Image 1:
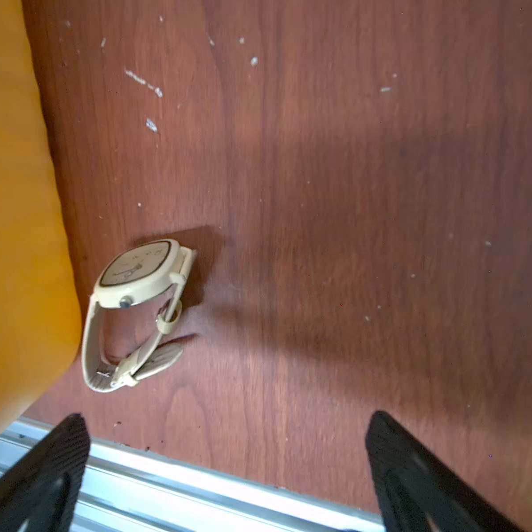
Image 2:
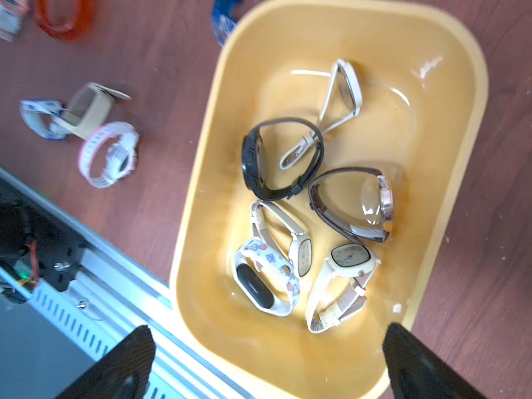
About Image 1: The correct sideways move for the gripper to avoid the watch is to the right.
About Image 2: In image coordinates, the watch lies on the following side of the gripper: right.
